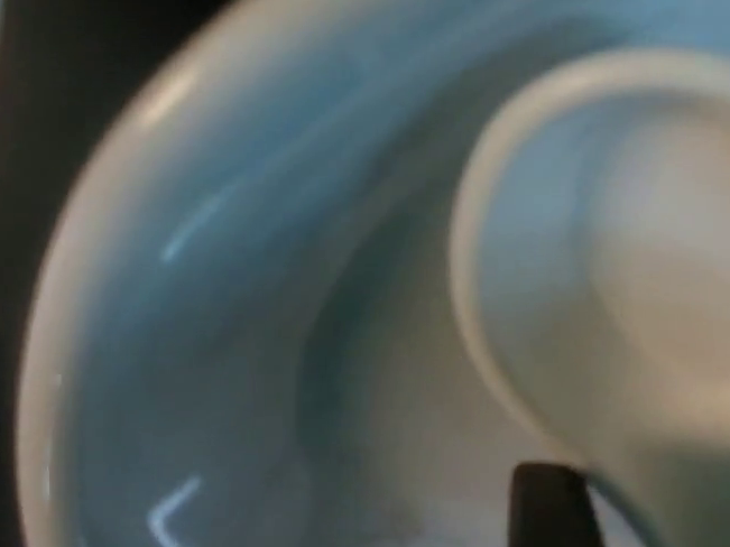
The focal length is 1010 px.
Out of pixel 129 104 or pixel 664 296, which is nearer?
pixel 129 104

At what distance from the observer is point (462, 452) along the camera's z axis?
124 millimetres

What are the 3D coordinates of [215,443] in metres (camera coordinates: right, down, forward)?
(-0.017, 0.019, 0.117)

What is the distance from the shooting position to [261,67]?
0.088 m

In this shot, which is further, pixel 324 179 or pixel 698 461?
pixel 698 461

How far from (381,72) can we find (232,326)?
0.108ft

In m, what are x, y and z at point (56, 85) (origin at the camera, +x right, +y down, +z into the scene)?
(-0.027, -0.016, 0.090)

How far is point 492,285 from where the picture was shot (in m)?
0.110

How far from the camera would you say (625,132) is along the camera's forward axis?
0.101m

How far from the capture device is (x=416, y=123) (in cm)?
9.8

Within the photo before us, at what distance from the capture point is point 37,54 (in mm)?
88

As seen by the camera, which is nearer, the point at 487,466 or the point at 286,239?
the point at 286,239

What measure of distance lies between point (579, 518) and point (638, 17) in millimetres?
48

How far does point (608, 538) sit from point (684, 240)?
0.039 m

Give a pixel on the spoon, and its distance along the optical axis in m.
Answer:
(699,304), 0.113 m

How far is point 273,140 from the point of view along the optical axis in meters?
0.094

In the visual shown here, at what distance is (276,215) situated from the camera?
0.100 m
